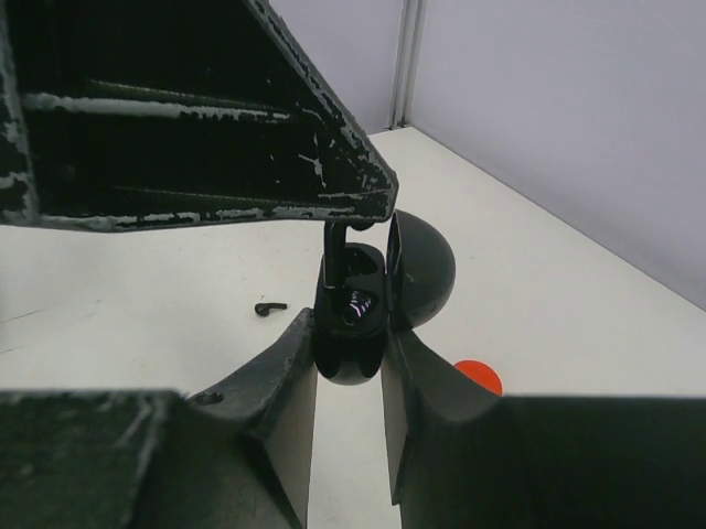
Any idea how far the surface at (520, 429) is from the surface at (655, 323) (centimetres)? 53.4 cm
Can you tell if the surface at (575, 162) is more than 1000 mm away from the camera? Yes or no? No
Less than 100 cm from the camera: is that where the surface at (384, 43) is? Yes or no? Yes
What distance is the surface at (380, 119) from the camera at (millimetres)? 865 mm
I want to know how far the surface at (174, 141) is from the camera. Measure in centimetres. 8.6 cm
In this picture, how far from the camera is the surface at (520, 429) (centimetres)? 3.5 cm
